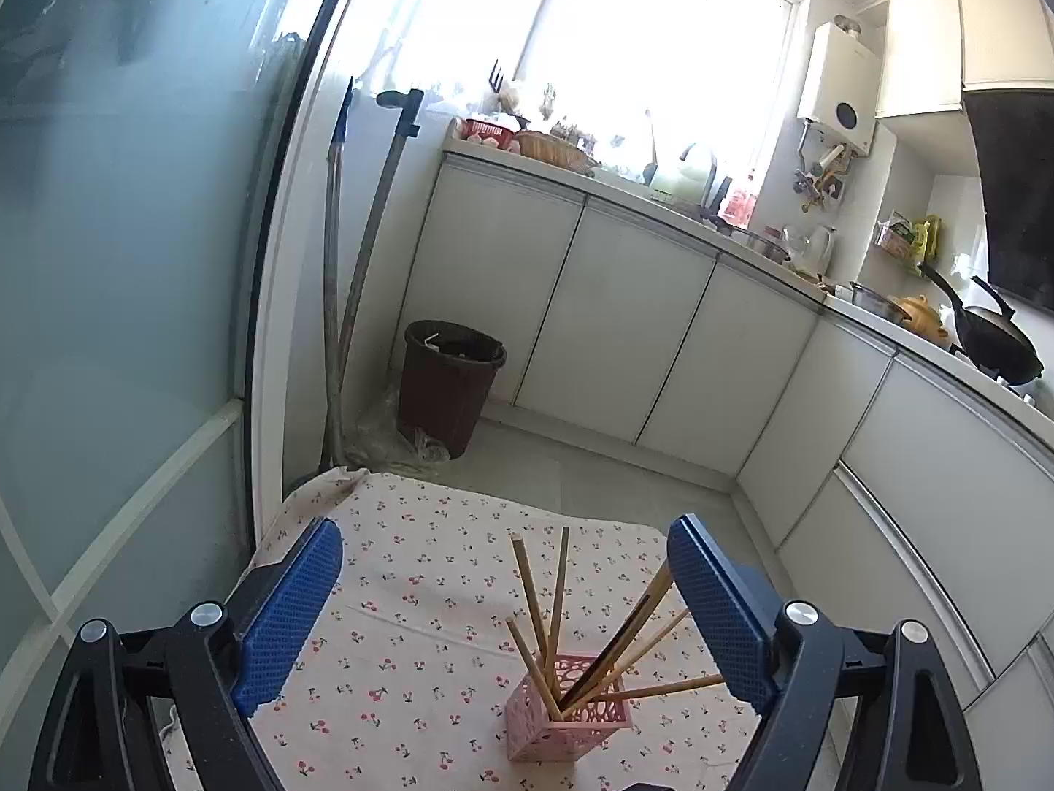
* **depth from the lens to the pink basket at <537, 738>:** 28.4 cm
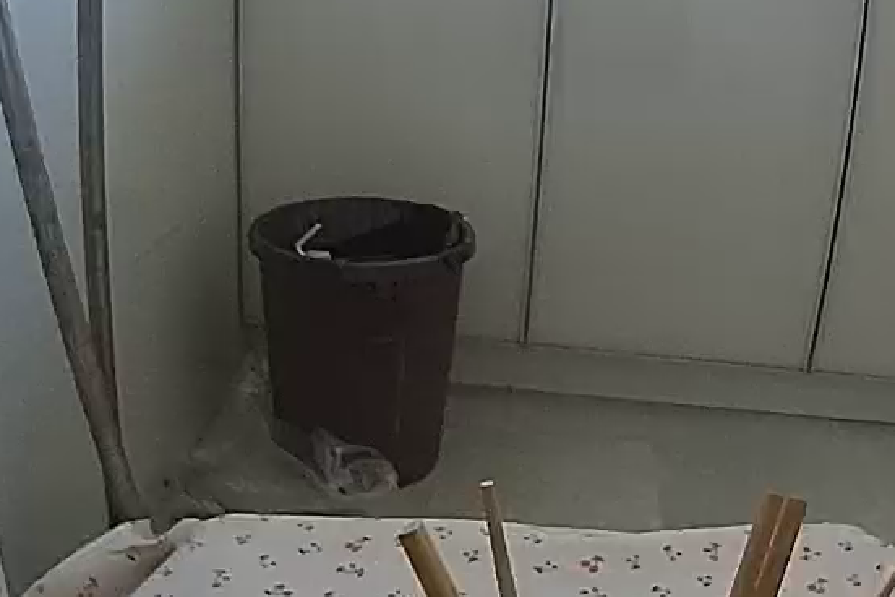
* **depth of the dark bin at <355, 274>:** 104.7 cm
